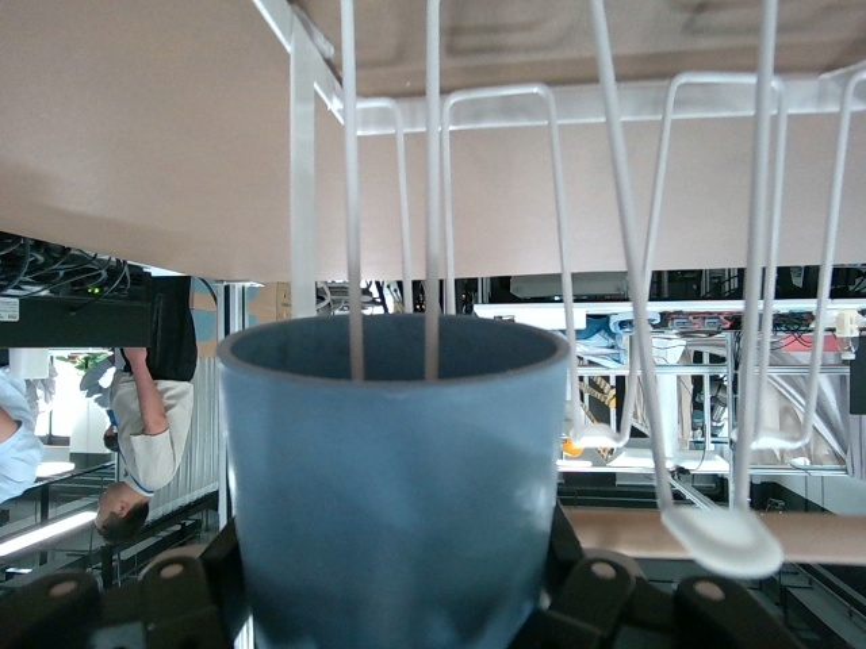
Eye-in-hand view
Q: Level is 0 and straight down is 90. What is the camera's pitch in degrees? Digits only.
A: 2
